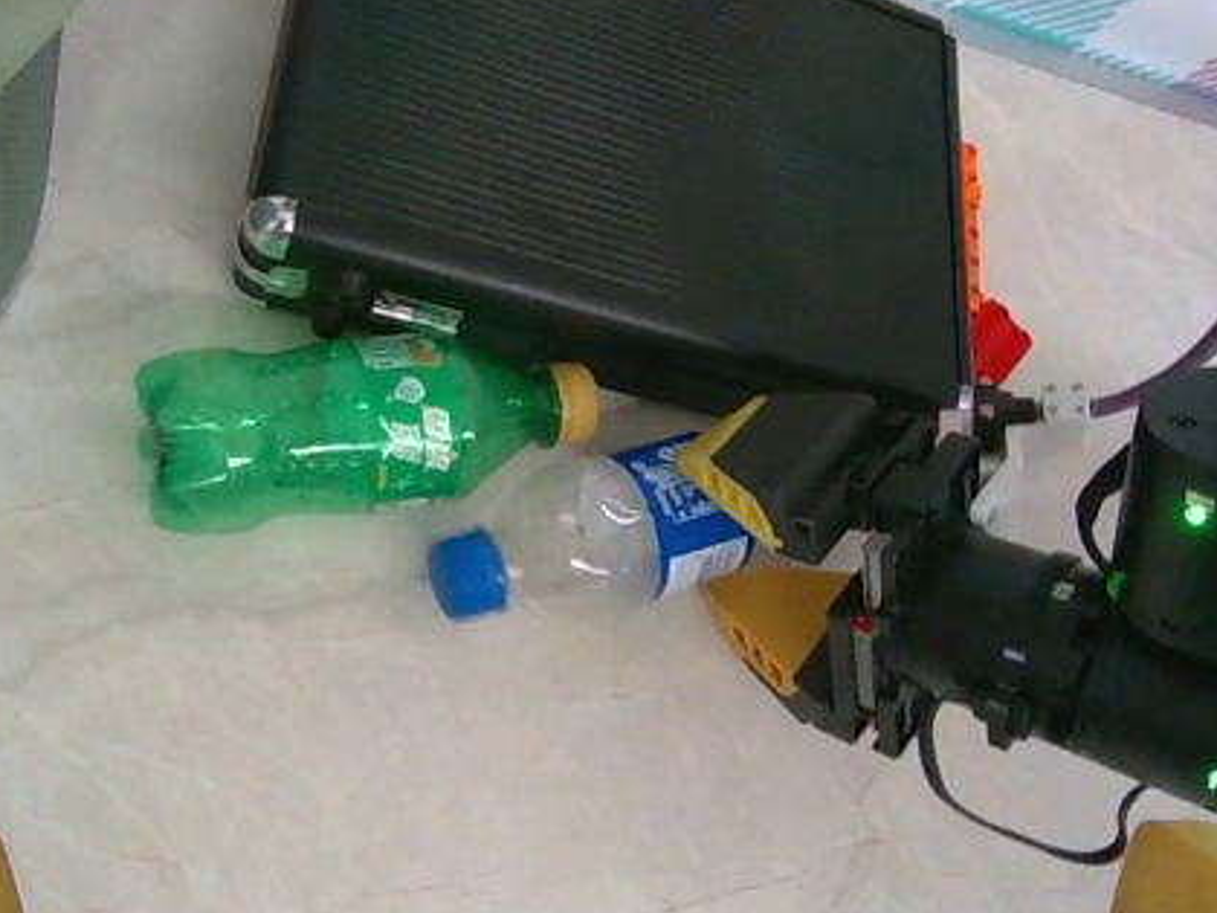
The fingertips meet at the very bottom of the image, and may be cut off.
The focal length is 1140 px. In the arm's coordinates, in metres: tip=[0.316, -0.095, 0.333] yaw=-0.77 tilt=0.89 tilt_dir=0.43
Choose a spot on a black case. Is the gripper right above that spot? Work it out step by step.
Black case: at (601, 134)
Where the gripper would land: (164, 887)
Error right in the image ≈ 0.123 m
Error up in the image ≈ 0.267 m
Image right, in the arm's axes = (cos(yaw), sin(yaw)) = (cos(-0.77), sin(-0.77)) = (0.718, -0.696)
Image up, in the arm's axes = (-sin(yaw), cos(yaw)) = (0.696, 0.718)
Move = error right × image right + error up × image up = 0.123 × (0.718, -0.696) + 0.267 × (0.696, 0.718) = (0.274, 0.106) m
Goal = tip + move = (0.316, -0.095) + (0.274, 0.106) = (0.590, 0.011) m
Distance to move = √(0.274² + 0.106²) = 0.294 m
Lined up (within 0.02 m)? 0.294 ≥ 0.02, so no
